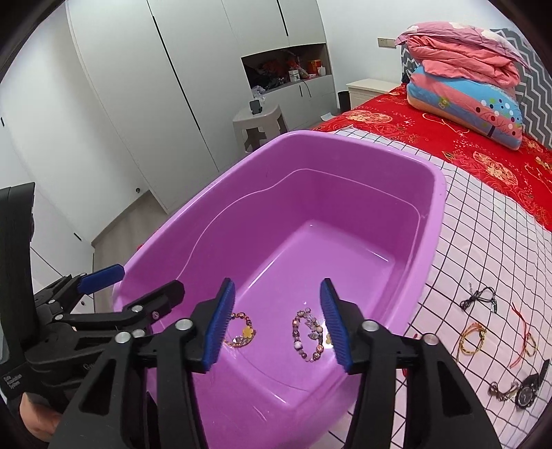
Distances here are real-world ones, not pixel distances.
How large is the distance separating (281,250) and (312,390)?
25.0 cm

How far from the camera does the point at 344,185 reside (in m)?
0.315

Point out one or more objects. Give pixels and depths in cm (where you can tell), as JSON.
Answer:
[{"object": "watch", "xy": [528, 390]}, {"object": "tub", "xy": [438, 193], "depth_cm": 16.6}, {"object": "beaded bracelet", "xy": [307, 337]}, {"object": "flower bracelet", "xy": [245, 335]}, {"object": "black cord", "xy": [480, 297]}]

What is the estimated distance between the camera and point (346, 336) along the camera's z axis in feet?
0.245

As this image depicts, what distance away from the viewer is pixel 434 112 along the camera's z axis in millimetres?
662

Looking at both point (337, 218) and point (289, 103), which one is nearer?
point (337, 218)

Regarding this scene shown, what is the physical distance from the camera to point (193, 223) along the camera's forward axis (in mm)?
252

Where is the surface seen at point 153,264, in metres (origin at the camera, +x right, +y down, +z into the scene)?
(-0.149, 0.035, 0.223)

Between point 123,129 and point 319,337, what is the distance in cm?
149.3

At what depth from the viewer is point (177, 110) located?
1.125 metres

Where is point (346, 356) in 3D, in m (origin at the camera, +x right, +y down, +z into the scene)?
(0.026, 0.045, 0.067)

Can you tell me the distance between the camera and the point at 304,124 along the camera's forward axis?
6.210 feet

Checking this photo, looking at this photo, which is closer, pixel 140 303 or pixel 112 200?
pixel 140 303

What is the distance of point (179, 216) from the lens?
23.5 centimetres

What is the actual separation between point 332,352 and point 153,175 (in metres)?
1.504

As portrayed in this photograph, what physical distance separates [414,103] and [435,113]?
0.119 metres

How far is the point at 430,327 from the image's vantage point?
23.9cm

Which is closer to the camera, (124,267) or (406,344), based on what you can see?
(406,344)
